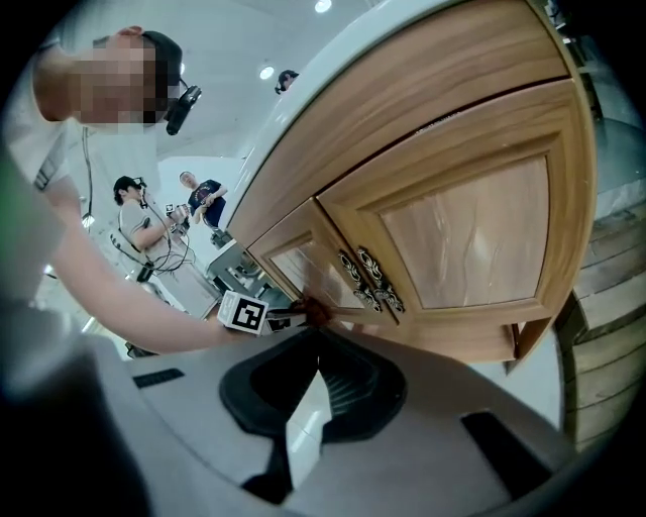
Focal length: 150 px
Which of these two is further from the camera: pixel (285, 167), pixel (238, 307)? Answer: pixel (238, 307)
Say the depth of pixel (218, 163). Answer: 357.4 centimetres
Tell me the distance from the camera to pixel (429, 170). Answer: 9.7 centimetres
How far away from the viewer does pixel (260, 301) sit? Answer: 28.3 centimetres
what is distance of pixel (242, 179) to the camera Answer: 20.4 centimetres
Estimate, in the real 3D scene, the distance from pixel (242, 179) to pixel (218, 163). Answer: 514.0 centimetres
